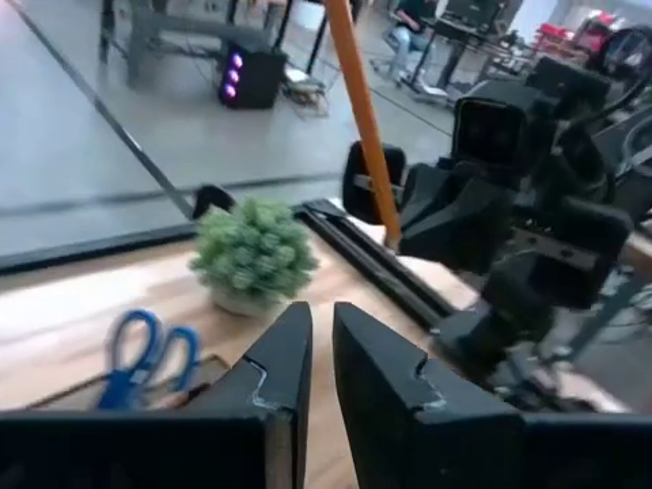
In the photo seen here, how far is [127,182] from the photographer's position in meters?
2.30

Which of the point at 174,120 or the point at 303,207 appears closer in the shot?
the point at 303,207

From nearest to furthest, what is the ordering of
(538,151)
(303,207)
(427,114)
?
(538,151)
(303,207)
(427,114)

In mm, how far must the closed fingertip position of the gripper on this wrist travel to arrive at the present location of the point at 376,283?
610

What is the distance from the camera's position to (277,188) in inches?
110.48

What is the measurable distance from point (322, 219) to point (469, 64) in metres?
5.38

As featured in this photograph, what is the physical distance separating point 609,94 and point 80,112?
3114mm

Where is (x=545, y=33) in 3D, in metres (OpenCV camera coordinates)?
(2.452, -2.375, 5.142)

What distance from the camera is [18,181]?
1998 mm

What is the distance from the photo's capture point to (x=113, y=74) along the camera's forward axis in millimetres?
3424

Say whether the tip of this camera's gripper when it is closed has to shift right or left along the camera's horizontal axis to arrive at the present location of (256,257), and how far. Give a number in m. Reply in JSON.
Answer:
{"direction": "left", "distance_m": 0.079}

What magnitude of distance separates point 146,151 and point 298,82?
2.12 meters

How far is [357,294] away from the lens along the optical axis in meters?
0.68

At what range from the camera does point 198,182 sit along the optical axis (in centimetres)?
254.3

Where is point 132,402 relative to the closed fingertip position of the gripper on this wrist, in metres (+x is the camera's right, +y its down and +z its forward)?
(-0.136, 0.091, 0.186)

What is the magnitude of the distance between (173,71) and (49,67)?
108.4cm

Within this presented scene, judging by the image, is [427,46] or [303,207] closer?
[303,207]

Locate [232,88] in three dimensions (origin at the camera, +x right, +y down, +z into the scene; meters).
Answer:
(-0.758, -1.260, 3.518)

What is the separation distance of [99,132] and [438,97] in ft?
13.95

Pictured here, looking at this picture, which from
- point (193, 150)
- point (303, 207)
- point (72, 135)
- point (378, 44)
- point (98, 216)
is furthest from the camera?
point (378, 44)

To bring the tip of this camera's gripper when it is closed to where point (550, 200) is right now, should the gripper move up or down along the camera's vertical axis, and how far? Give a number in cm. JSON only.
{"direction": "up", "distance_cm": 5.1}

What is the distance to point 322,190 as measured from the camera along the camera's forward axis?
3.00 meters

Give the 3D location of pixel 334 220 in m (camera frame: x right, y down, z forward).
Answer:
(0.014, -0.043, 0.813)

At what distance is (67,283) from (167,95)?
3.33 metres

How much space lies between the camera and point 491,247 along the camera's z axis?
305 mm

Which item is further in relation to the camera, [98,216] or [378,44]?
[378,44]

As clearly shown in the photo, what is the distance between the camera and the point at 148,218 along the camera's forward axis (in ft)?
6.96
